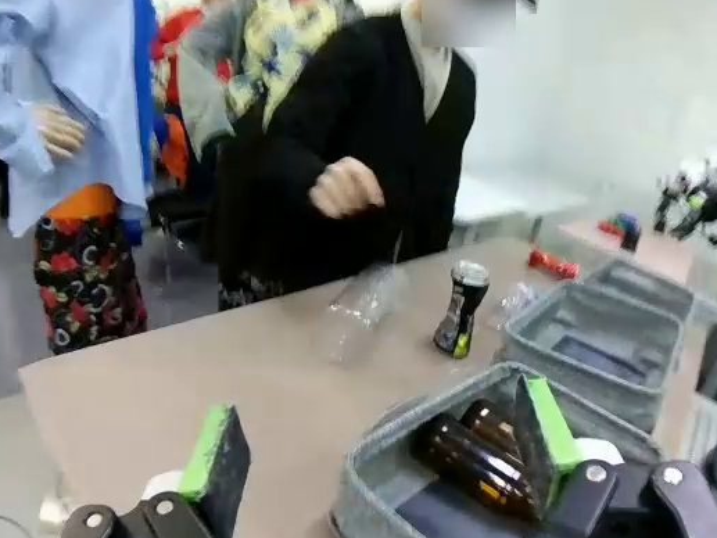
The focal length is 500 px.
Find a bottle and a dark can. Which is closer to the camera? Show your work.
Bottle: at (448, 447), depth ≈ 44.9 cm
Dark can: at (454, 333), depth ≈ 67.8 cm
Compare the depths: 44.9 < 67.8
Answer: bottle
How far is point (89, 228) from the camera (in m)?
0.84
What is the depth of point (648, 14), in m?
2.71
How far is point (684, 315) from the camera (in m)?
0.93
